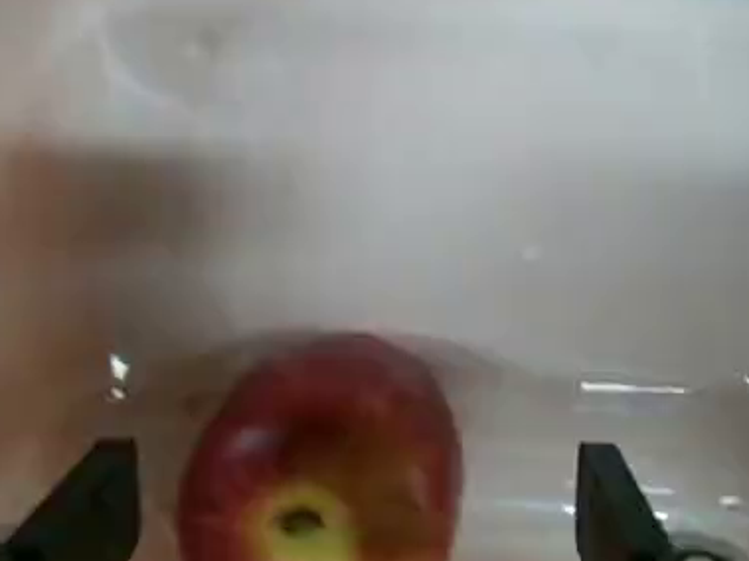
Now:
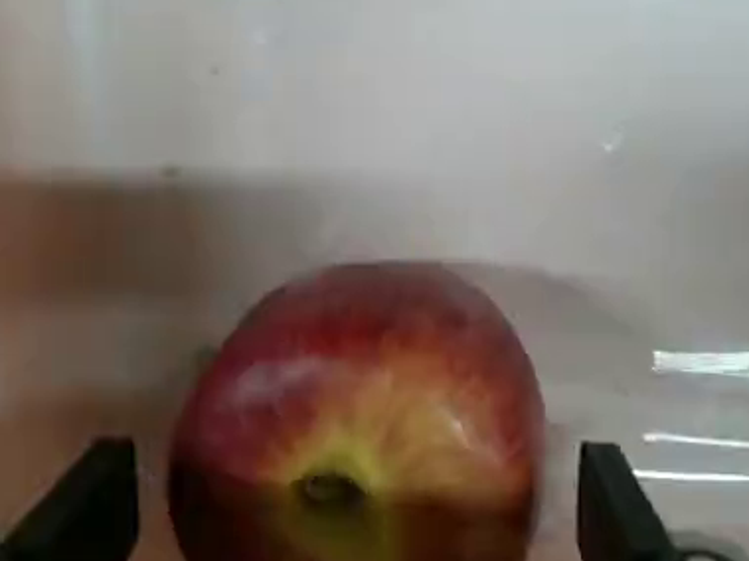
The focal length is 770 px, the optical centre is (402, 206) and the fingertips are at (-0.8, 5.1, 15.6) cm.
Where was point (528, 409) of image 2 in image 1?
[452, 465]
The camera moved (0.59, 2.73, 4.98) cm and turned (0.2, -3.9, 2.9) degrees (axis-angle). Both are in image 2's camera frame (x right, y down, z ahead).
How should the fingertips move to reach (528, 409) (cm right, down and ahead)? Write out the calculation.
Match in image 1: (452, 465)
Lens distortion: small
Without the rotation = (452, 465) rotated by (-0.2, 3.9, -2.9) degrees = (518, 466)
Parallax in y = 466 - 409 = 57 px
Pixels from centre = 466 - 206 = 260 px
Depth = (focal length * move down - pixels from centre * move ahead) / parallax = (770 * 2.73 - 260 * 4.98) / 57 = (2102.1 - 1294.8) / 57 = 807.3 / 57 = 14.2 cm
Right of the camera = (x - centre x) * depth / focal length = (528 - 402) * 14.2 / 770 = 2.3 cm
Down from the camera = (y - centre y) * depth / focal length = (409 - 206) * 14.2 / 770 = 3.7 cm
From the fingertips = (right, down, depth) - fingertips = (2.3, 3.7, 14.2) - (-0.8, 5.1, 15.6) = (3.1, -1.4, -1.4) cm
Between the fingers? maybe
